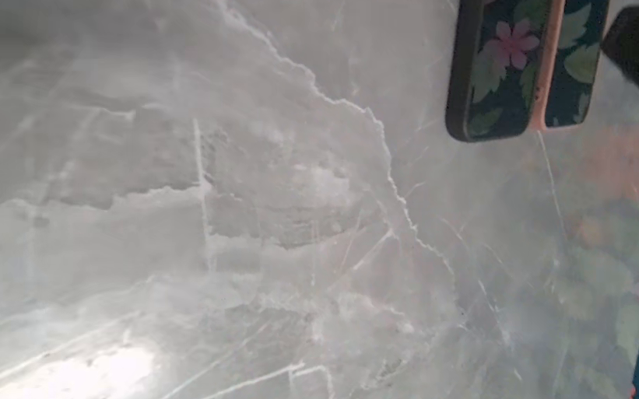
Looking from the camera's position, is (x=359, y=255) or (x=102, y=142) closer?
(x=102, y=142)

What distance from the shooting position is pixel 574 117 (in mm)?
376

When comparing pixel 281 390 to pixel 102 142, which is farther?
pixel 281 390

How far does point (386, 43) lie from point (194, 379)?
14.8cm

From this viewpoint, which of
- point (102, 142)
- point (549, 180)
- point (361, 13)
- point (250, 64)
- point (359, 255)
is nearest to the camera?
point (102, 142)

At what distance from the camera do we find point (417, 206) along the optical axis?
276mm

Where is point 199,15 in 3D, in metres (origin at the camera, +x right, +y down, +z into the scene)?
(-0.037, -0.053, 0.152)

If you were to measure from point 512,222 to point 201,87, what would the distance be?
0.262m

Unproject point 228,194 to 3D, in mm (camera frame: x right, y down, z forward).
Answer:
(-33, -2, 177)

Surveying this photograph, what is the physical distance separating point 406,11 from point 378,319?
0.443ft

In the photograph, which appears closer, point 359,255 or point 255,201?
point 255,201

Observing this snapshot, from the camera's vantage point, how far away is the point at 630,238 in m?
0.578

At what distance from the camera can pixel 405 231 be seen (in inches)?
10.70

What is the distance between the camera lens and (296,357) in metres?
0.228

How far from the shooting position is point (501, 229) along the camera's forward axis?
357mm

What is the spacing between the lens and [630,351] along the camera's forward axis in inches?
26.25

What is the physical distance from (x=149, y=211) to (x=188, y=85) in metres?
0.038

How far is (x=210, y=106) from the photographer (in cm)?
16.3

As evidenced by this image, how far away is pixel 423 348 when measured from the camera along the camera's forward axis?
31.4cm

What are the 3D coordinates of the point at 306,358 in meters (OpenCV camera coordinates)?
(-0.009, 0.063, 0.234)

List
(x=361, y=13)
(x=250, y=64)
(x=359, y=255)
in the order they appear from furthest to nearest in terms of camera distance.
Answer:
(x=359, y=255) → (x=361, y=13) → (x=250, y=64)

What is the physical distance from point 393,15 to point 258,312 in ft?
0.419

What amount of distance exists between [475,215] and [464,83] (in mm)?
84
